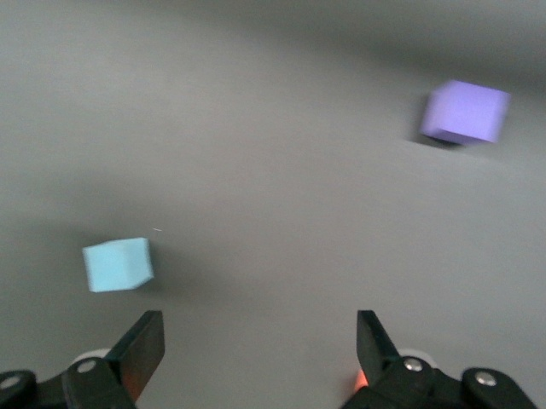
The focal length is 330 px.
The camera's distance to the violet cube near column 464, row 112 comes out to 39 cm.
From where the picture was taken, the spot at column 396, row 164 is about 46 cm away.
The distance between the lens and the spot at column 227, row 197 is 49 cm.
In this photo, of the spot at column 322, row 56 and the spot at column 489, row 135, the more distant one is the spot at column 322, row 56.
